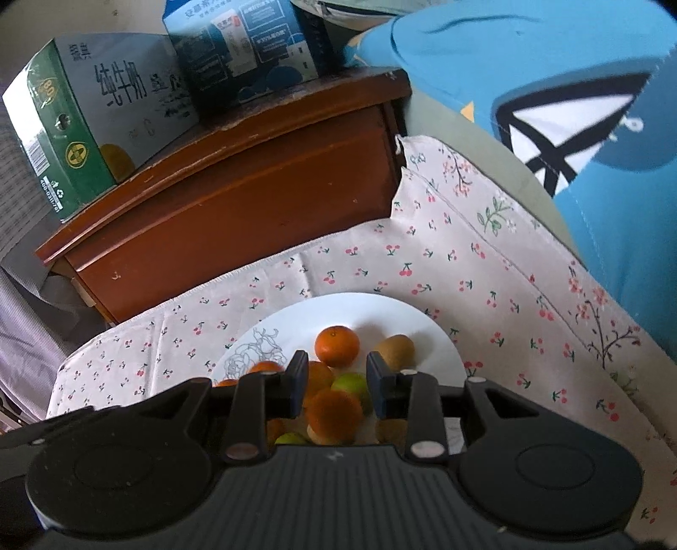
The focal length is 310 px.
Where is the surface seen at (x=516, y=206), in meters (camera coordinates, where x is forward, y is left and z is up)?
(0.172, -0.115, 0.049)

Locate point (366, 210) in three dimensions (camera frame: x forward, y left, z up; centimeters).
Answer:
(36.6, -3.8, 8.7)

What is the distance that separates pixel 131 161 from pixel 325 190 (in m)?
0.233

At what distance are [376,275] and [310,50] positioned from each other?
14.09 inches

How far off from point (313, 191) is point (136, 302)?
0.930 ft

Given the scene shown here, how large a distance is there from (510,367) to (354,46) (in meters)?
0.441

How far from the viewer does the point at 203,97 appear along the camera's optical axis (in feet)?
1.508

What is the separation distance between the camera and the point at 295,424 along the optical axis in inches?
7.93

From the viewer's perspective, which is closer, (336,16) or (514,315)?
(514,315)

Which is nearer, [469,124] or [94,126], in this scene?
[469,124]

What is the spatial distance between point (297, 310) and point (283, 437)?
0.125m

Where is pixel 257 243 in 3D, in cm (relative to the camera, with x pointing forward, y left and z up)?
(36.4, 9.1, 4.9)

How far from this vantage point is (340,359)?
22.6cm

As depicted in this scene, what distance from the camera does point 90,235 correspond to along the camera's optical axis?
0.287 meters

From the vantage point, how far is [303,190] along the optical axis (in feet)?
1.097

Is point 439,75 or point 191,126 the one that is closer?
point 439,75

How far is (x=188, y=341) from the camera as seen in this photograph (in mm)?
317

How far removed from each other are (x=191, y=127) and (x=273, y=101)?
0.243 metres

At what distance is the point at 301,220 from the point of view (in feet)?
1.173

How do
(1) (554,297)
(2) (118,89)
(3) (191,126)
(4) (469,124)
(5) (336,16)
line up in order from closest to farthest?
(1) (554,297), (4) (469,124), (2) (118,89), (5) (336,16), (3) (191,126)

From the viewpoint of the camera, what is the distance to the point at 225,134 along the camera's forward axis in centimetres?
26.4

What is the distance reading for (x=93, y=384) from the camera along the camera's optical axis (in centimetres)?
31.1

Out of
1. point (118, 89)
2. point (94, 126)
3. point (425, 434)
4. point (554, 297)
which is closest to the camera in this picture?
point (425, 434)
